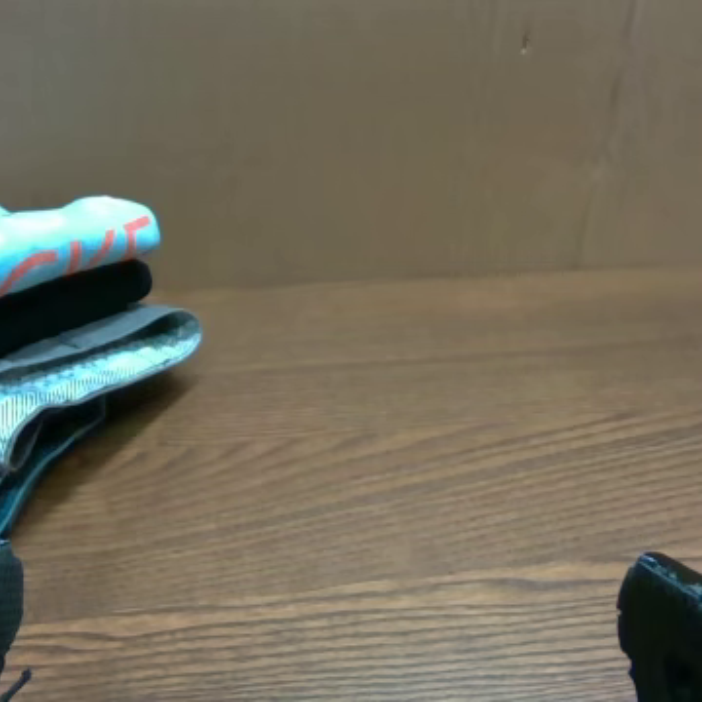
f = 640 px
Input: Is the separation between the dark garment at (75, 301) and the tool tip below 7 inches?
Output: no
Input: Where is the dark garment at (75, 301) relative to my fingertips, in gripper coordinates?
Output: left: 5.9 inches, down: 2.6 inches and forward: 11.1 inches
